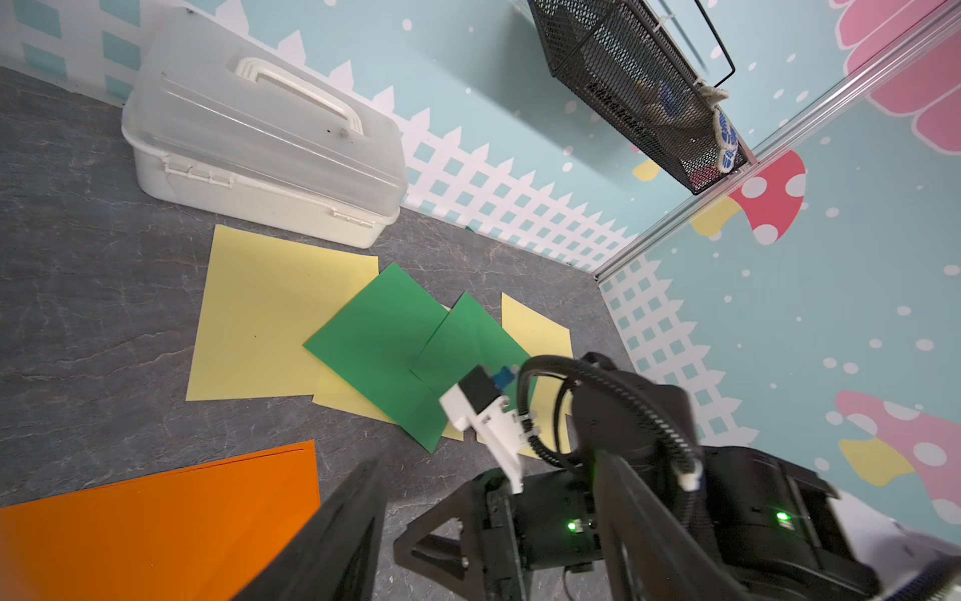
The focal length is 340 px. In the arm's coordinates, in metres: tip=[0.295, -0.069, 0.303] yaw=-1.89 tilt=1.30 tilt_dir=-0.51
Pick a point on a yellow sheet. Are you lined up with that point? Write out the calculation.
Yellow sheet: at (278, 284)
Spot straight below the gripper: (273, 581)
Offset right in the picture: about -0.097 m
Offset up in the picture: about 0.247 m
Picture right, in the arm's axes = (cos(yaw), sin(yaw)) = (cos(-1.89), sin(-1.89)) = (-0.314, -0.949)
Picture up, in the arm's axes = (-sin(yaw), cos(yaw)) = (0.949, -0.314)
Move = offset right * picture right + offset up * picture up = -0.097 * (-0.314, -0.949) + 0.247 * (0.949, -0.314) = (0.265, 0.014) m
Target = tip + move = (0.295, -0.069) + (0.265, 0.014) = (0.560, -0.055) m
Length of the move = sqrt(0.265^2 + 0.014^2) = 0.265 m
Lined up (within 0.02 m)? 0.265 >= 0.02, so no
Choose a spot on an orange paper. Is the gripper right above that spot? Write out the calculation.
Orange paper: at (181, 533)
Spot straight below the gripper: (273, 581)
Offset right in the picture: about -0.073 m
Offset up in the picture: about 0.022 m
Picture right, in the arm's axes = (cos(yaw), sin(yaw)) = (cos(-1.89), sin(-1.89)) = (-0.314, -0.949)
Picture up, in the arm's axes = (-sin(yaw), cos(yaw)) = (0.949, -0.314)
Move = offset right * picture right + offset up * picture up = -0.073 * (-0.314, -0.949) + 0.022 * (0.949, -0.314) = (0.044, 0.062) m
Target = tip + move = (0.295, -0.069) + (0.044, 0.062) = (0.339, -0.007) m
Length of the move = sqrt(0.044^2 + 0.062^2) = 0.076 m
Lined up (within 0.02 m)? 0.076 >= 0.02, so no
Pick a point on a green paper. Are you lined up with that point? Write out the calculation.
Green paper: at (372, 341)
Spot straight below the gripper: (273, 581)
Offset right in the picture: about 0.025 m
Offset up in the picture: about 0.225 m
Picture right, in the arm's axes = (cos(yaw), sin(yaw)) = (cos(-1.89), sin(-1.89)) = (-0.314, -0.949)
Picture up, in the arm's axes = (-sin(yaw), cos(yaw)) = (0.949, -0.314)
Move = offset right * picture right + offset up * picture up = 0.025 * (-0.314, -0.949) + 0.225 * (0.949, -0.314) = (0.206, -0.094) m
Target = tip + move = (0.295, -0.069) + (0.206, -0.094) = (0.501, -0.163) m
Length of the move = sqrt(0.206^2 + (-0.094)^2) = 0.226 m
Lined up (within 0.02 m)? 0.226 >= 0.02, so no
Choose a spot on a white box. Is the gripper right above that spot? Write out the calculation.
White box: at (252, 142)
Spot straight below the gripper: (273, 581)
Offset right in the picture: about -0.166 m
Offset up in the picture: about 0.297 m
Picture right, in the arm's axes = (cos(yaw), sin(yaw)) = (cos(-1.89), sin(-1.89)) = (-0.314, -0.949)
Picture up, in the arm's axes = (-sin(yaw), cos(yaw)) = (0.949, -0.314)
Move = offset right * picture right + offset up * picture up = -0.166 * (-0.314, -0.949) + 0.297 * (0.949, -0.314) = (0.334, 0.064) m
Target = tip + move = (0.295, -0.069) + (0.334, 0.064) = (0.629, -0.005) m
Length of the move = sqrt(0.334^2 + 0.064^2) = 0.340 m
Lined up (within 0.02 m)? 0.340 >= 0.02, so no
